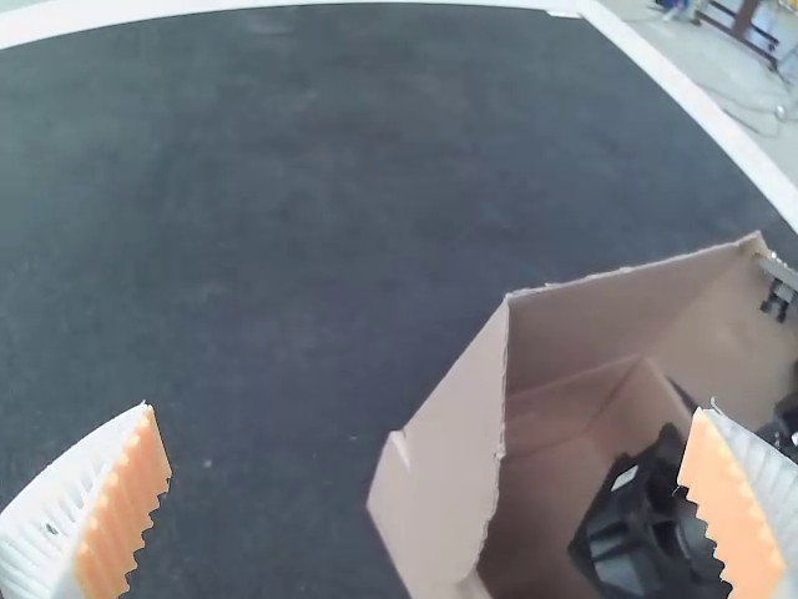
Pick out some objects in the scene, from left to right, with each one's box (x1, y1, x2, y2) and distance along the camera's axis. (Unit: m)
1. cardboard box: [368, 235, 798, 599]; 0.241 m
2. black plastic part: [759, 278, 796, 323]; 0.312 m

